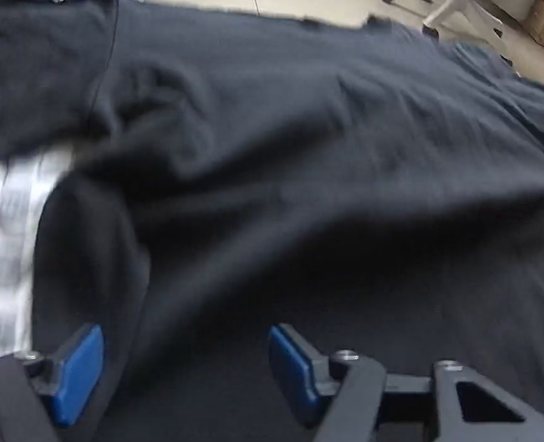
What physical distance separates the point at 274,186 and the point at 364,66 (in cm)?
17.6

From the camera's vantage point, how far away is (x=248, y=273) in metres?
0.195

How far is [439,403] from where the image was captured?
0.083 metres

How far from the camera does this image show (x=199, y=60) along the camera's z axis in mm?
304

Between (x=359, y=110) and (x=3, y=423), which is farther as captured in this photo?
(x=359, y=110)

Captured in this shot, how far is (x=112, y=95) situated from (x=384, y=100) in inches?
7.36

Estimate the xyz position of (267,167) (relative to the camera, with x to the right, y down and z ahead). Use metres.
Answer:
(-0.002, -0.027, 0.245)

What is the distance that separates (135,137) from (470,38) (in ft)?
5.837

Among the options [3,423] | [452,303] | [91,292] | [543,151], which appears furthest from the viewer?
[543,151]

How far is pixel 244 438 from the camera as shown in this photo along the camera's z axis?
0.163 metres

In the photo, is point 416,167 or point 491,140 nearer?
point 416,167

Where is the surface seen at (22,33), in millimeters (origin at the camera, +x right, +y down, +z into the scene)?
(-157, -124, 263)

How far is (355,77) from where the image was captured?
0.338m

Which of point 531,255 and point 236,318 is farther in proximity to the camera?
point 531,255

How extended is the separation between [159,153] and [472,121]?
0.829 feet

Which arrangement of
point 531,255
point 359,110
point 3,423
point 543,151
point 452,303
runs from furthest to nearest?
point 543,151 → point 359,110 → point 531,255 → point 452,303 → point 3,423

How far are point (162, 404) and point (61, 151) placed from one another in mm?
136

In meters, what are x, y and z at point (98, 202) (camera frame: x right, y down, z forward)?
(-0.070, -0.008, 0.186)

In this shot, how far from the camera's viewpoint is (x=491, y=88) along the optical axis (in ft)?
1.347

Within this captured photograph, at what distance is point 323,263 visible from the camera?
0.213m

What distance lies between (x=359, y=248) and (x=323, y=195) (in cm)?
3.2

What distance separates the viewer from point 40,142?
21.9 centimetres

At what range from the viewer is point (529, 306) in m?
0.245
